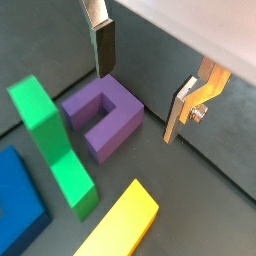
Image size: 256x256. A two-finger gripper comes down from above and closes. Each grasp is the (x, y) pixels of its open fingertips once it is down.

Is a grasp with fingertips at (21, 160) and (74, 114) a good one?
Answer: Yes

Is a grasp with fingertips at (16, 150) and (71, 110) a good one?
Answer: Yes

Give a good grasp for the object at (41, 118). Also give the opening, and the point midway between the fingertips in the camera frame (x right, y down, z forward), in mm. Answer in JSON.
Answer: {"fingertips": [[29, 157], [72, 123]], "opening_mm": 53, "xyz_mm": [-83, 9, 178]}

